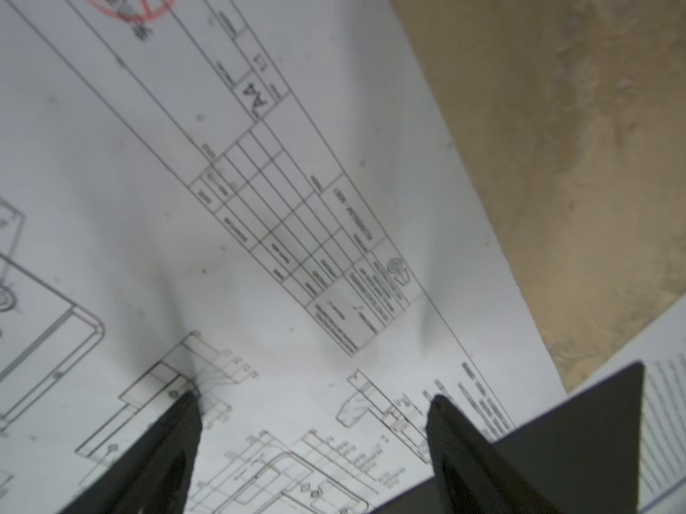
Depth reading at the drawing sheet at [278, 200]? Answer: Close to 3.3 in.
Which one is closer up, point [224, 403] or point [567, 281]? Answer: The closer one is point [224, 403].
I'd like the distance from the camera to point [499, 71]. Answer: 3.6 in.
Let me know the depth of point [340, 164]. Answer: Somewhere near 3.3 in.
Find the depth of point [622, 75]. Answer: Roughly 4.1 in from the viewpoint.
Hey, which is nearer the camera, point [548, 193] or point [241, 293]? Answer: That's point [241, 293].
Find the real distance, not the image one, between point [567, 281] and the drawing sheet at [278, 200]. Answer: The distance is about 5.1 in.
